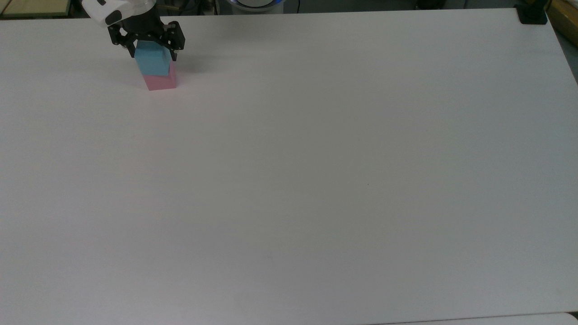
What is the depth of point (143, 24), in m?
0.781
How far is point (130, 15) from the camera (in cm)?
76.1
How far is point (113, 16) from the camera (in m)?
0.724
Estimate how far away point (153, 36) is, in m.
0.834
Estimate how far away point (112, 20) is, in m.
0.729
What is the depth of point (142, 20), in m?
0.775
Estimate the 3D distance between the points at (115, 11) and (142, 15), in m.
0.057
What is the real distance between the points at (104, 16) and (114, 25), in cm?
11.9
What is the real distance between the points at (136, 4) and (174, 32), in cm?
11.1
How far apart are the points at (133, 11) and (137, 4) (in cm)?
1.6
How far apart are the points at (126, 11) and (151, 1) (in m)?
0.051
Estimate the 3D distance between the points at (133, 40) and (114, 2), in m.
0.142
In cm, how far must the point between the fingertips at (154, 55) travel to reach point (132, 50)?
4.6
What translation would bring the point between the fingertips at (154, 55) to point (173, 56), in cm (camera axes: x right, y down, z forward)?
4.9, 0.6, -1.7
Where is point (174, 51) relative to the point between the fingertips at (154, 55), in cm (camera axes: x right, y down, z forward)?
5.4, -0.3, -2.8
